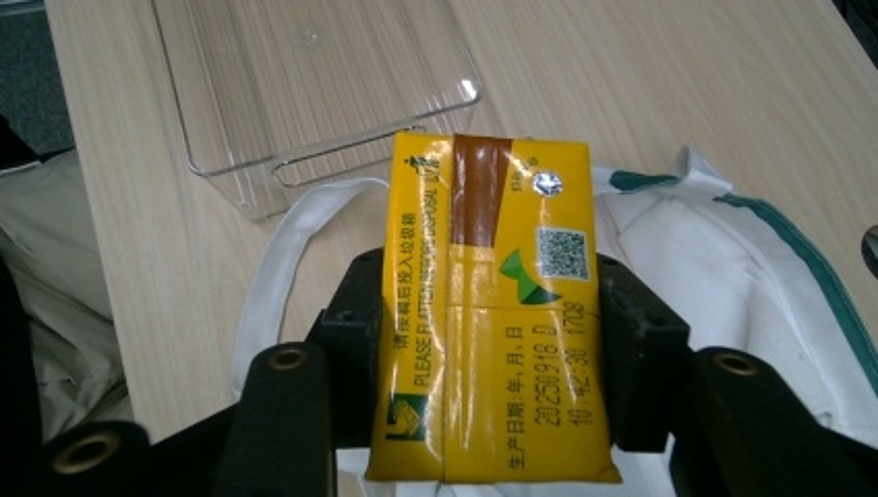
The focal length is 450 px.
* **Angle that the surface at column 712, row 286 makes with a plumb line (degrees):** 70
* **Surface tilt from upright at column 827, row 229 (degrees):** 90
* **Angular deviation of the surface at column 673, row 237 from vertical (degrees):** 56
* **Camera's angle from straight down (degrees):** 16
